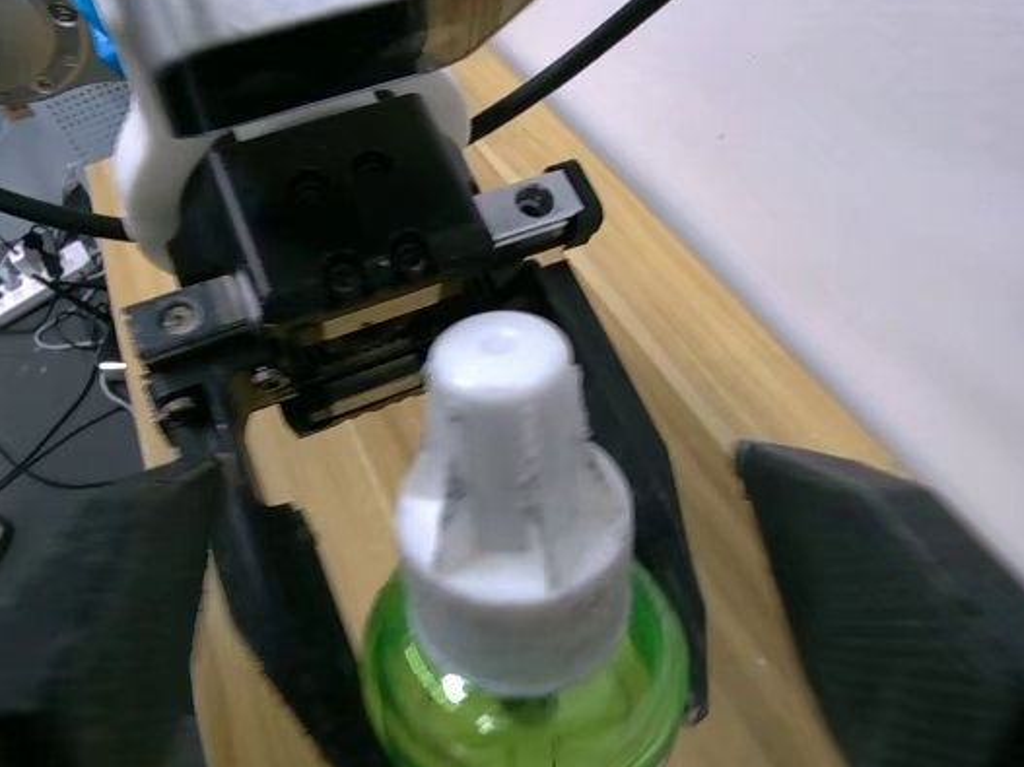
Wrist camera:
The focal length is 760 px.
Estimate depth: the white cap.
(a) 2.5 centimeters
(b) 3.7 centimeters
(c) 5.3 centimeters
(d) 7.8 centimeters
Answer:
(d) 7.8 centimeters
Estimate depth: the bottle.
(a) 8.6 centimeters
(b) 16.8 centimeters
(c) 2.2 centimeters
(d) 4.3 centimeters
Answer:
(a) 8.6 centimeters
how long the white cap is?
(a) 4.6 centimeters
(b) 2.6 centimeters
Answer:
(a) 4.6 centimeters
